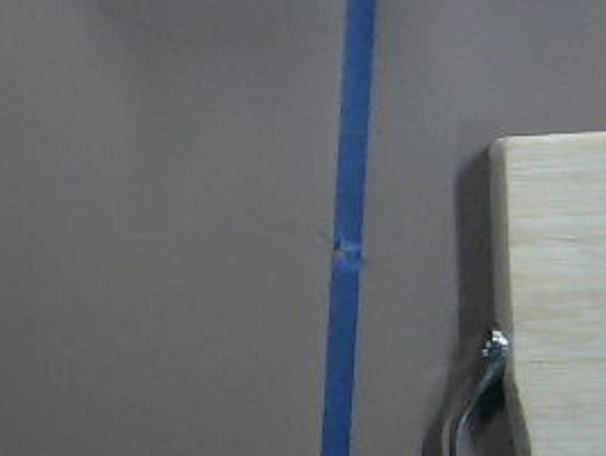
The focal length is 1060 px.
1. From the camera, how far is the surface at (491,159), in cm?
about 36.0 cm
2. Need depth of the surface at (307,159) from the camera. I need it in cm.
about 36.3 cm
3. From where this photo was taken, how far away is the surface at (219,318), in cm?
about 36.2 cm
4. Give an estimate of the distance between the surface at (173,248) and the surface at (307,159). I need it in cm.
about 5.5 cm
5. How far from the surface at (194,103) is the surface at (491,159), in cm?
about 10.0 cm
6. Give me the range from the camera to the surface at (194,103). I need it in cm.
about 35.9 cm
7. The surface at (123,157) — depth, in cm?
about 35.8 cm
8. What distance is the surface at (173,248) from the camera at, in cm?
about 36.0 cm
